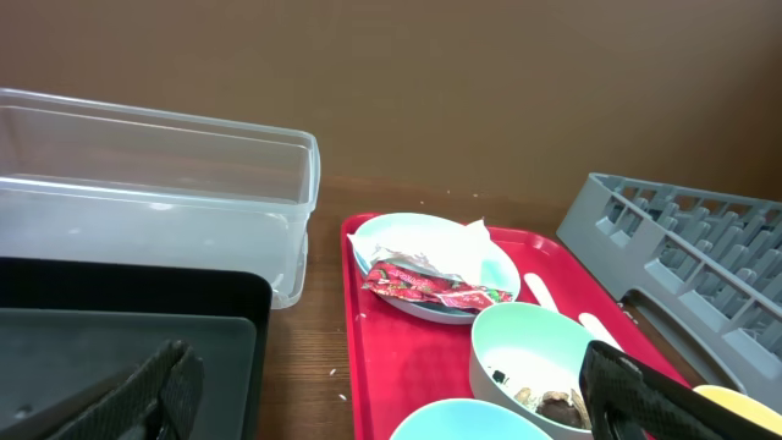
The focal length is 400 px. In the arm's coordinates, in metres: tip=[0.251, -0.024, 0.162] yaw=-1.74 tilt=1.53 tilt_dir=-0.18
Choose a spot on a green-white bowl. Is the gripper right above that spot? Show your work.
Green-white bowl: pixel (526, 342)
Going straight down, the gripper lands: below the picture
Gap right in the picture ≈ 0.152 m
Gap up in the picture ≈ 0.183 m
Picture right, in the arm's axes = (cos(yaw), sin(yaw)) = (cos(-1.74), sin(-1.74)) = (-0.168, -0.986)
Picture up, in the arm's axes = (-sin(yaw), cos(yaw)) = (0.986, -0.168)
Move = gap right × picture right + gap up × picture up = 0.152 × (-0.168, -0.986) + 0.183 × (0.986, -0.168) = (0.155, -0.181) m
New position = tip + move = (0.251, -0.024) + (0.155, -0.181) = (0.406, -0.205) m
Length of the move = √(0.155² + (-0.181)²) = 0.238 m
Lined up (within 0.02 m)? 0.238 ≥ 0.02, so no
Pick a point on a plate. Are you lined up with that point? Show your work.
Plate: pixel (389, 225)
Going straight down, the gripper lands: below the picture
Gap right in the picture ≈ 0.031 m
Gap up in the picture ≈ 0.352 m
Picture right, in the arm's axes = (cos(yaw), sin(yaw)) = (cos(-1.74), sin(-1.74)) = (-0.168, -0.986)
Picture up, in the arm's axes = (-sin(yaw), cos(yaw)) = (0.986, -0.168)
Move = gap right × picture right + gap up × picture up = 0.031 × (-0.168, -0.986) + 0.352 × (0.986, -0.168) = (0.342, -0.090) m
New position = tip + move = (0.251, -0.024) + (0.342, -0.090) = (0.593, -0.114) m
Length of the move = √(0.342² + (-0.090)²) = 0.354 m
Lined up (within 0.02 m)? 0.354 ≥ 0.02, so no
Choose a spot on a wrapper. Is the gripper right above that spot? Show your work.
Wrapper: pixel (435, 287)
Going straight down, the gripper lands: below the picture
Gap right in the picture ≈ 0.070 m
Gap up in the picture ≈ 0.218 m
Picture right, in the arm's axes = (cos(yaw), sin(yaw)) = (cos(-1.74), sin(-1.74)) = (-0.168, -0.986)
Picture up, in the arm's axes = (-sin(yaw), cos(yaw)) = (0.986, -0.168)
Move = gap right × picture right + gap up × picture up = 0.070 × (-0.168, -0.986) + 0.218 × (0.986, -0.168) = (0.203, -0.106) m
New position = tip + move = (0.251, -0.024) + (0.203, -0.106) = (0.454, -0.130) m
Length of the move = √(0.203² + (-0.106)²) = 0.229 m
Lined up (within 0.02 m)? 0.229 ≥ 0.02, so no
